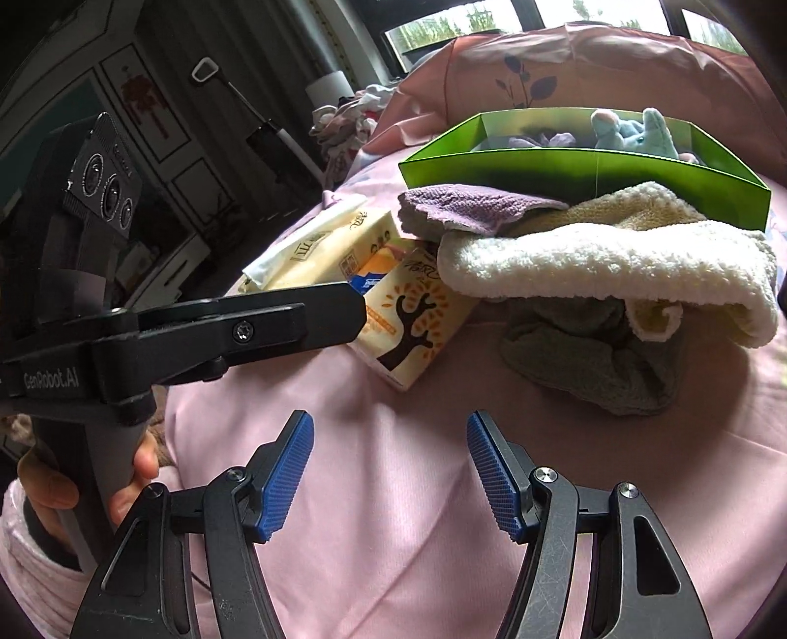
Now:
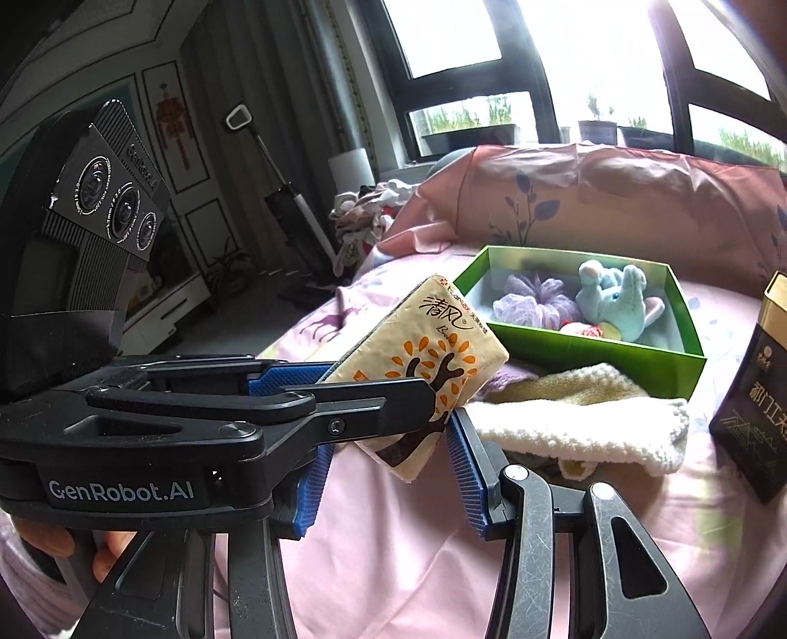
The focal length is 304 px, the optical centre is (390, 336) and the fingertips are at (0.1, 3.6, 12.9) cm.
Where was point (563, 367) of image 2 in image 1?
[598, 195]
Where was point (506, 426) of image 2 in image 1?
[535, 254]
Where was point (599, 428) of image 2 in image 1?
[679, 248]
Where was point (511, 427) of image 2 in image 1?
[544, 254]
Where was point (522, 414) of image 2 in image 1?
[556, 240]
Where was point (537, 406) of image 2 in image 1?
[577, 228]
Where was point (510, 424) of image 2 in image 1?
[542, 251]
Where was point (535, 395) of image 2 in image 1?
[569, 223]
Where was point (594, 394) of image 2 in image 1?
[652, 219]
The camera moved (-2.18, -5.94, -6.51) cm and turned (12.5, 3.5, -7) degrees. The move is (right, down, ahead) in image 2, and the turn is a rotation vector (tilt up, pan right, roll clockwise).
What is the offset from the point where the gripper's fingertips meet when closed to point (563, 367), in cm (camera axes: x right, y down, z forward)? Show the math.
Match in image 1: (598, 195)
Lens distortion: too large to triangulate
Depth by eye: about 22.3 cm
Right of the camera: about 14.4 cm
Down from the camera: about 2.6 cm
From the fingertips = (right, down, depth) - fingertips = (14.4, 2.6, 22.3) - (0.1, 3.6, 12.9) = (14.3, -1.0, 9.4) cm
Is that point where the fingertips would close? no
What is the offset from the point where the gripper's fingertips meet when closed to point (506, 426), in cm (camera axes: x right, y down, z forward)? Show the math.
Match in image 1: (535, 254)
Lens distortion: too large to triangulate
Depth by eye: about 18.0 cm
Right of the camera: about 7.5 cm
Down from the camera: about 5.8 cm
From the fingertips = (right, down, depth) - fingertips = (7.5, 5.8, 18.0) - (0.1, 3.6, 12.9) = (7.4, 2.2, 5.1) cm
Is that point where the fingertips would close? no
